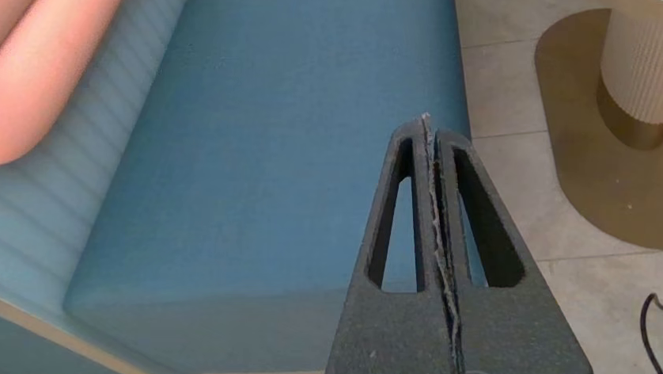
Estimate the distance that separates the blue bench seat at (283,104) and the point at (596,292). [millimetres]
671 mm
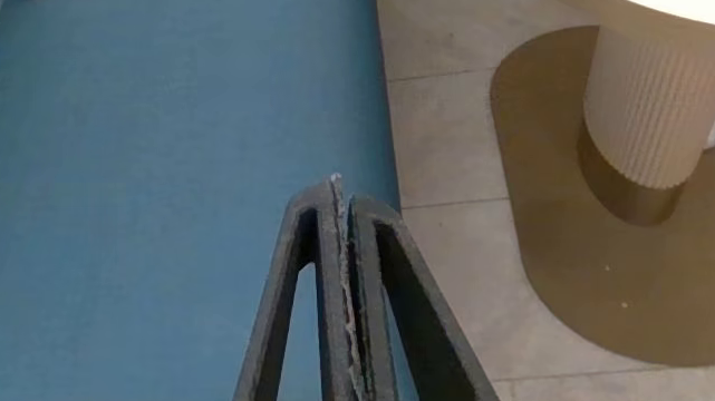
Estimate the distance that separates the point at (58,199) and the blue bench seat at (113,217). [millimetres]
78 mm
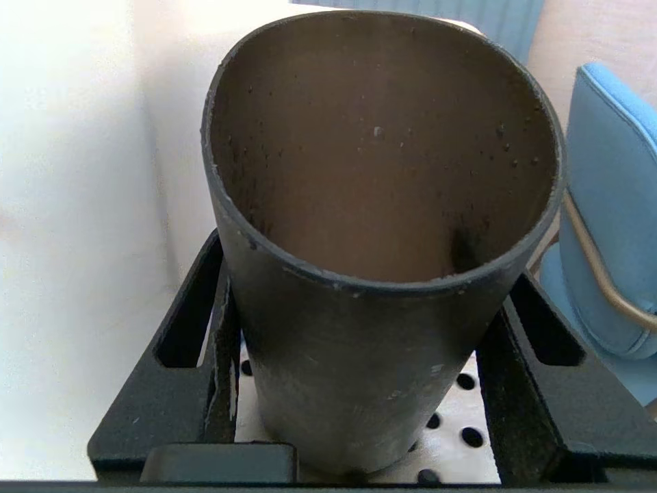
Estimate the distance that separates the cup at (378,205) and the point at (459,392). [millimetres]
94 mm
